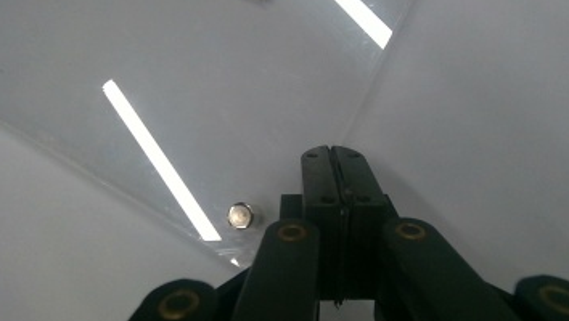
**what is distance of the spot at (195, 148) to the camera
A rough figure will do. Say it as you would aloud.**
Fifteen centimetres.

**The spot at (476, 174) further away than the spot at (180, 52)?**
No.

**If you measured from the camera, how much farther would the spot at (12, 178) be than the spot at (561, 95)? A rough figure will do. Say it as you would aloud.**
Three centimetres.

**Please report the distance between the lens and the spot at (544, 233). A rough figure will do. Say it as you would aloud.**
Twelve centimetres.

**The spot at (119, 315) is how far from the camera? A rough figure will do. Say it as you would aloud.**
Fourteen centimetres.

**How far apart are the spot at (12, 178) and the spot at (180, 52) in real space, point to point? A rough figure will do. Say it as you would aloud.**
Nine centimetres.

